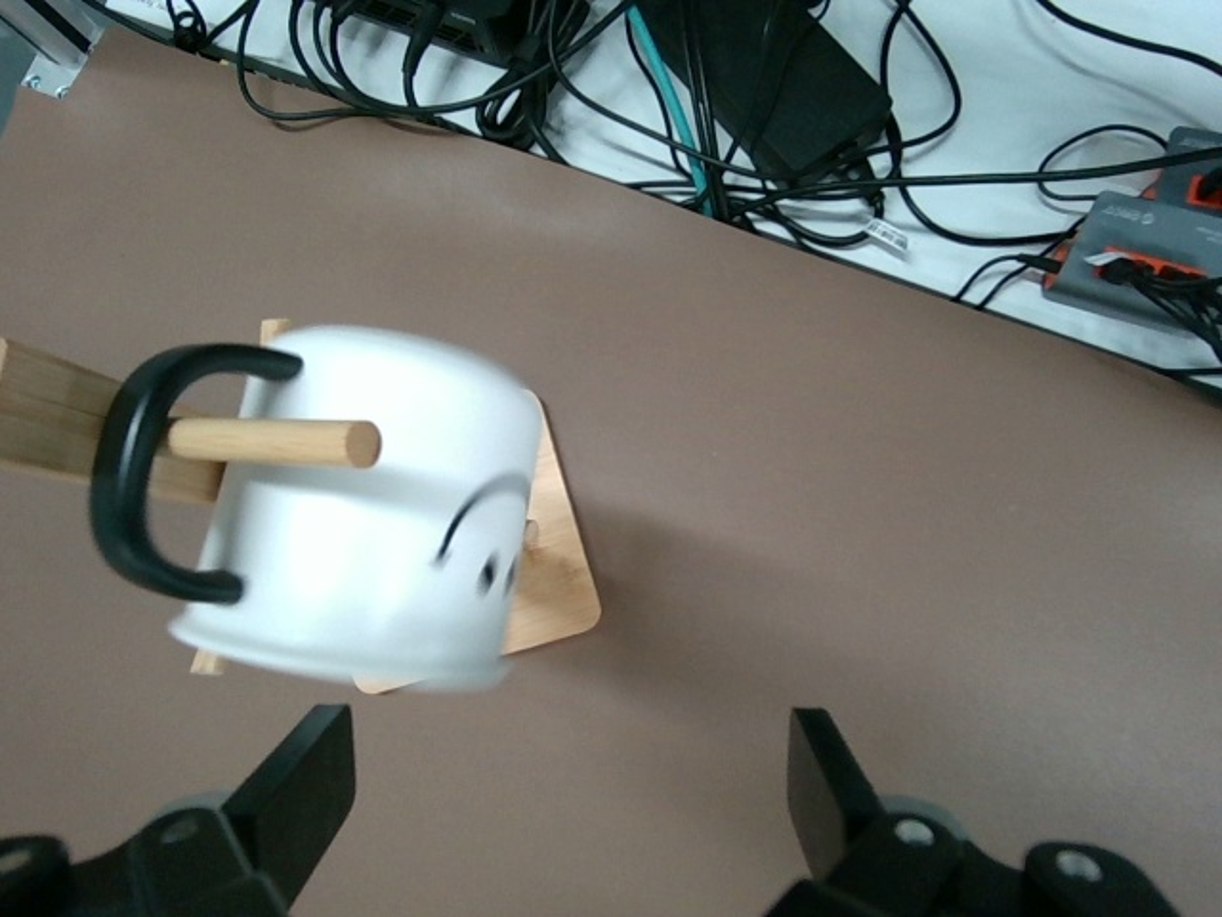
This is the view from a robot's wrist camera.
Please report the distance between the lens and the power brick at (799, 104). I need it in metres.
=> 0.491 metres, roughly.
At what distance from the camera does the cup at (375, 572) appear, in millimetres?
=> It's about 186 millimetres away.
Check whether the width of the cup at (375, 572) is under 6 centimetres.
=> no
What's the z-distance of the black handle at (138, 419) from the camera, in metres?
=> I'd estimate 0.161 metres.
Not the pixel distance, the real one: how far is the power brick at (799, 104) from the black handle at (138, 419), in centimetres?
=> It's about 46.2 centimetres.
